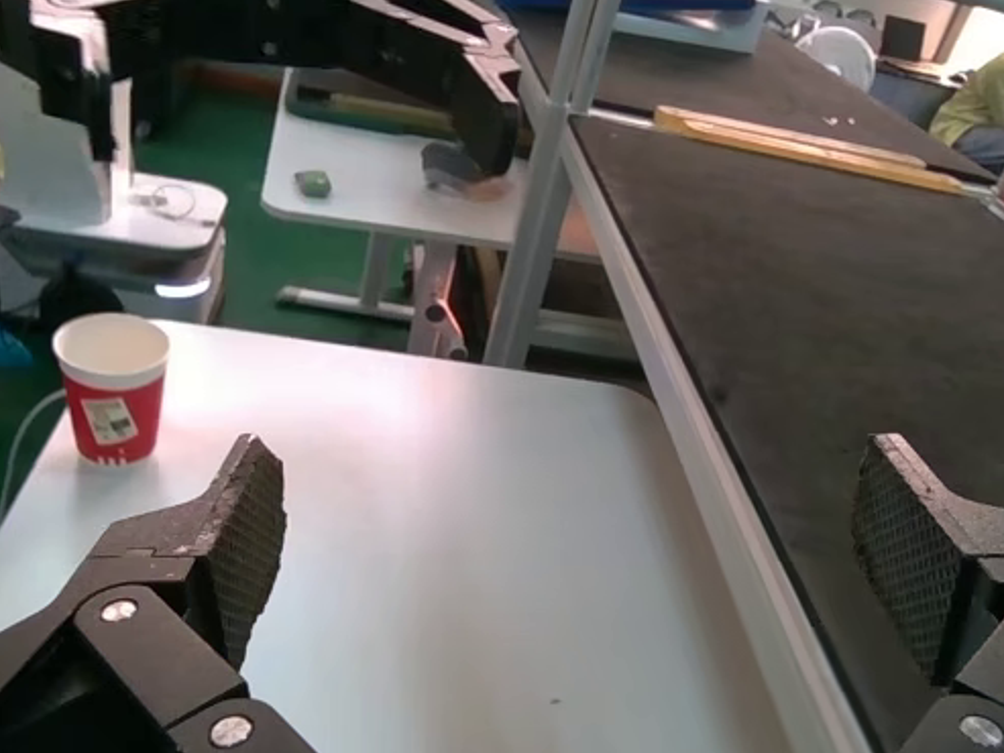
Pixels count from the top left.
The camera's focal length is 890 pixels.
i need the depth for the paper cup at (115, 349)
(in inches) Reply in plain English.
The range from the camera to the paper cup at (115, 349) is 26.7 in.
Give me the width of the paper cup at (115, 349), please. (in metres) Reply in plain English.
In reality, the paper cup at (115, 349) is 0.068 m wide.
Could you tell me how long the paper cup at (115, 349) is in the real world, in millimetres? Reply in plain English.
The estimated length of the paper cup at (115, 349) is 119 mm.
